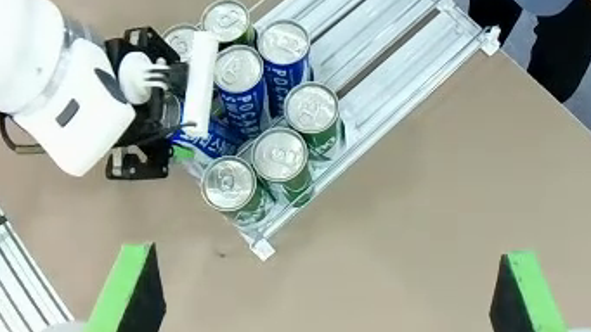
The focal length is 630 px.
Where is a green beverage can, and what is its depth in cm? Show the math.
Location: (233, 187)
Edge pixels: (220, 212), (253, 169)
Size in the image = √((253 − 220)² + (212 − 169)²) = 54 px
Real size ≈ 4.9 cm
Depth = focal length × real size ÷ size in the image = 630 × 4.9 ÷ 54 = 57.2 cm
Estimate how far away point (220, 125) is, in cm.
63.0
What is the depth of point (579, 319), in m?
0.616
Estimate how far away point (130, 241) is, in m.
0.686
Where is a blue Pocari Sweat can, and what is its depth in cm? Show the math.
Location: (281, 44)
Edge pixels: (264, 69), (309, 69)
Size in the image = 309 − 264 = 45 px
Real size ≈ 4.5 cm
Depth = focal length × real size ÷ size in the image = 630 × 4.5 ÷ 45 = 63.0 cm
